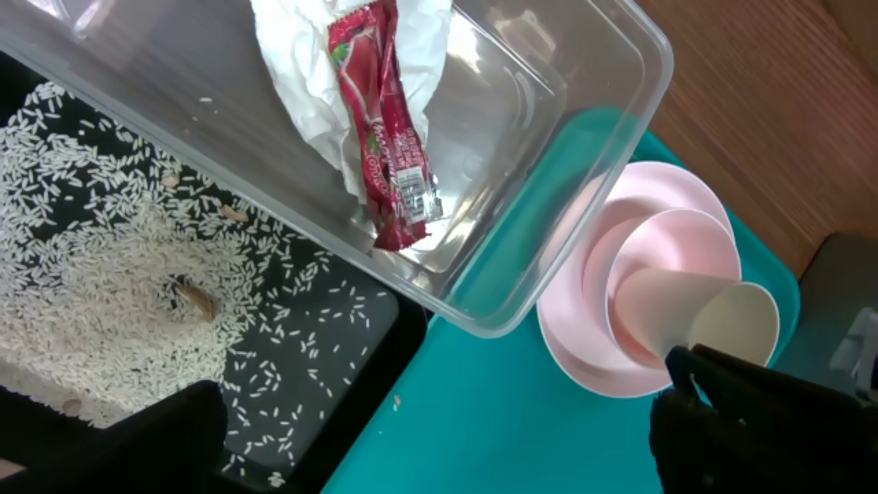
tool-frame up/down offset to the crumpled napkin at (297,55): 0.060 m up
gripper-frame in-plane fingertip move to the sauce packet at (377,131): 0.035 m left, then 0.022 m up
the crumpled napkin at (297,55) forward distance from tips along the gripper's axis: 0.195 m
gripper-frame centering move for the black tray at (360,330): 0.056 m left, then 0.114 m down
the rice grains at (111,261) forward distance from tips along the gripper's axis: 0.158 m
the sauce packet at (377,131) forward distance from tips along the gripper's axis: 0.180 m
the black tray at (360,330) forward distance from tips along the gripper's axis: 0.181 m
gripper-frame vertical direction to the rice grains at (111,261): down
